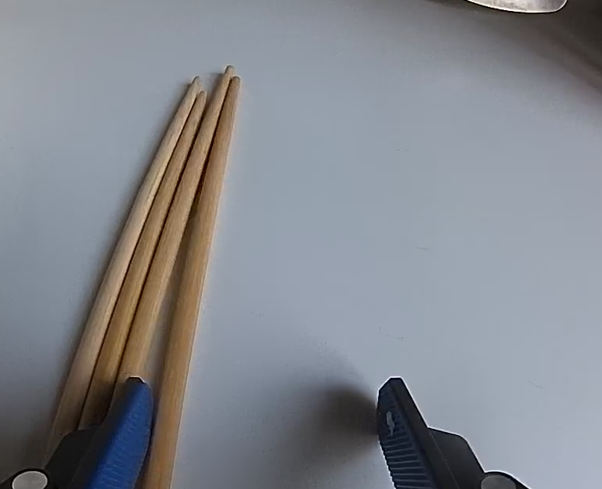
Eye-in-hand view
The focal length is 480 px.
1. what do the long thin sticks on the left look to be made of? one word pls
Wood
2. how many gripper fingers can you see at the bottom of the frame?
There are two gripper fingers in view.
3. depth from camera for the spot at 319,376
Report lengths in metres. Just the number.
0.129
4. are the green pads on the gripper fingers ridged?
The pads do have ridges, but they're blue, not green.
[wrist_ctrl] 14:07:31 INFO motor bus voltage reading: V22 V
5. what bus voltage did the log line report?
V22 V
